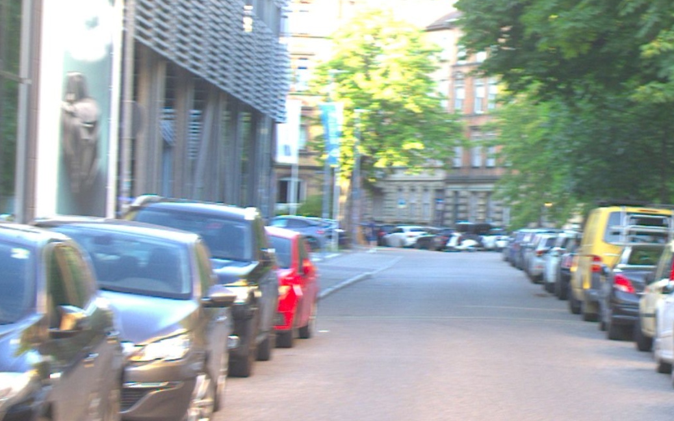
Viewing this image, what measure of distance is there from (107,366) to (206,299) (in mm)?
4433

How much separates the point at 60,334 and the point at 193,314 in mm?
4740

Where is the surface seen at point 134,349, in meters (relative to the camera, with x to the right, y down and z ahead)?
(-1.16, 0.79, 12.73)

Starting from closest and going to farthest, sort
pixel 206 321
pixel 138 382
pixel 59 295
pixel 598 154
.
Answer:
pixel 59 295 → pixel 138 382 → pixel 206 321 → pixel 598 154

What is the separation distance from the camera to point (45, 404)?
10.2 meters

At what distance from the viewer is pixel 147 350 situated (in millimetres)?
14834

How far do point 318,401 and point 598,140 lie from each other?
141 ft

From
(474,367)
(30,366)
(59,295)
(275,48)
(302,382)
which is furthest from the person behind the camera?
(275,48)

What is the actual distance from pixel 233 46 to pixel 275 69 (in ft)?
26.2

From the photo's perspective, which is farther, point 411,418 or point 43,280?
point 411,418

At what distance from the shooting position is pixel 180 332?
15187 millimetres

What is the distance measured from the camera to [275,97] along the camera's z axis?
57.6 metres

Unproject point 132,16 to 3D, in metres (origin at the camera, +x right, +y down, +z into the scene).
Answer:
(-3.09, -2.92, 33.63)

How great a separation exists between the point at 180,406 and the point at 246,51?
3692cm

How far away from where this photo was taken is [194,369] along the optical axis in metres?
15.0

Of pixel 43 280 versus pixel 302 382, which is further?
pixel 302 382

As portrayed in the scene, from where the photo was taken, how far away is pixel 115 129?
106 ft

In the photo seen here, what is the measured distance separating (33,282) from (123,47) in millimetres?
21128

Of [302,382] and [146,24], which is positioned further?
[146,24]

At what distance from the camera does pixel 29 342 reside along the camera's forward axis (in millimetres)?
10502

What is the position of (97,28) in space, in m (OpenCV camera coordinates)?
(-3.28, -2.48, 30.50)

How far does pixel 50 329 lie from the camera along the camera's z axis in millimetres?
12047

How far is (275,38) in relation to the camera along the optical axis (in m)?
56.9
